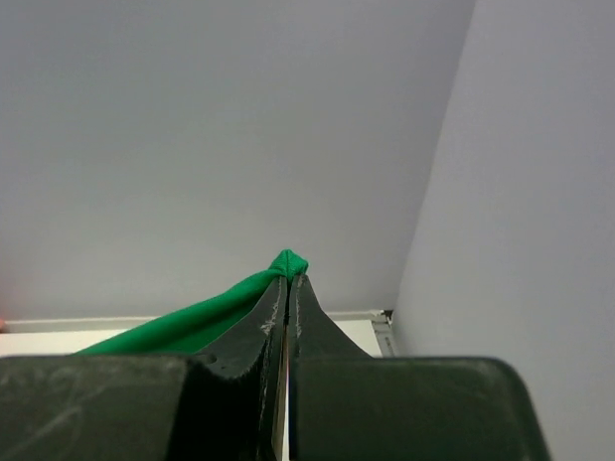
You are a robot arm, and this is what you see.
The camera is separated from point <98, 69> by 58.6 centimeters.
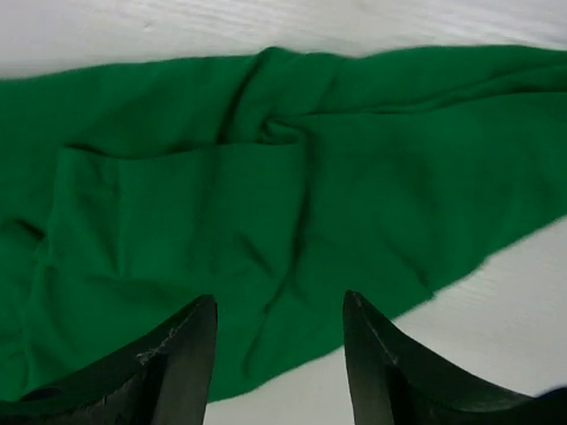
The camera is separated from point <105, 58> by 22.9 centimeters.
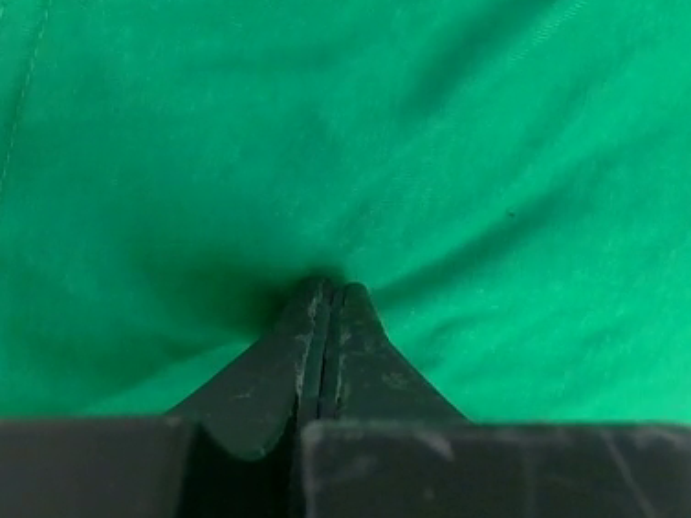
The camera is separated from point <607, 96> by 14.8 centimeters.
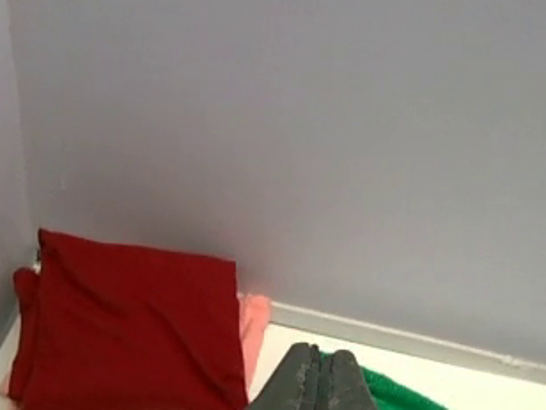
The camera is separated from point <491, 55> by 62.3 centimeters.
